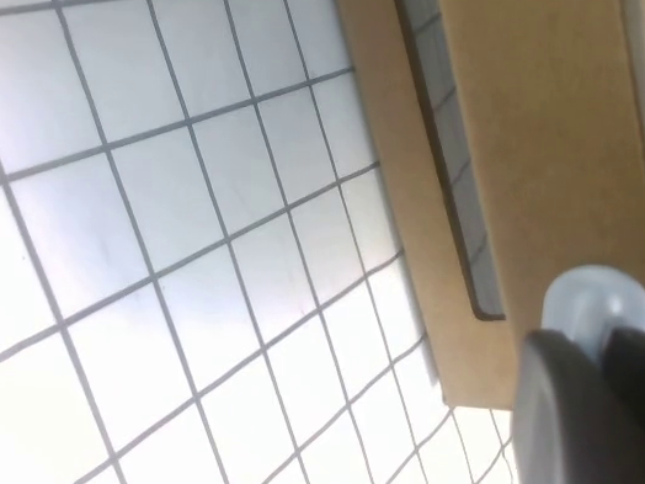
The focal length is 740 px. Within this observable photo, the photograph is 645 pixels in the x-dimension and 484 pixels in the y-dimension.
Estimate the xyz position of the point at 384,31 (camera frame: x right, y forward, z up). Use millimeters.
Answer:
(29, 356, 100)

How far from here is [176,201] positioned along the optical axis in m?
0.283

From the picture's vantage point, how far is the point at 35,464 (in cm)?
22.7

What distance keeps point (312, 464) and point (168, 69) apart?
0.176 m

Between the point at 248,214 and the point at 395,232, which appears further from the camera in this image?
the point at 395,232

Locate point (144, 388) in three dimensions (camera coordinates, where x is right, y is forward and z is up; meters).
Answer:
(-0.063, 0.261, -0.052)

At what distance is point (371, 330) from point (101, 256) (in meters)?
0.156

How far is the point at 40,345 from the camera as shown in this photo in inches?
9.17

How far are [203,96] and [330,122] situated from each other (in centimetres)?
8.1

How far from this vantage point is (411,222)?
0.378m

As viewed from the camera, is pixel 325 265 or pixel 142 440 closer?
pixel 142 440

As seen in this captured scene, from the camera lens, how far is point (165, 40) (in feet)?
0.948

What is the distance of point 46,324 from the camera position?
23.5cm

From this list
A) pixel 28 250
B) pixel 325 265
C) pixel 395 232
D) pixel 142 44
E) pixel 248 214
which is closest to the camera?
pixel 28 250

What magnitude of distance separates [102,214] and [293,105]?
0.120m

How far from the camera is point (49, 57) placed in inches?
9.80

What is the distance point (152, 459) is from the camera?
0.259m

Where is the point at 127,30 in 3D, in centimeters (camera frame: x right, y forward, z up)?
(-7.2, 27.5, 7.9)

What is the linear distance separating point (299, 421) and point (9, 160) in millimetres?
161

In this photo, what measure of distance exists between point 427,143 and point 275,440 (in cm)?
15.7

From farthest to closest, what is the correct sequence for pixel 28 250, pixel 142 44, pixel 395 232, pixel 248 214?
pixel 395 232, pixel 248 214, pixel 142 44, pixel 28 250

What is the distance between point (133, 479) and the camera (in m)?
0.253
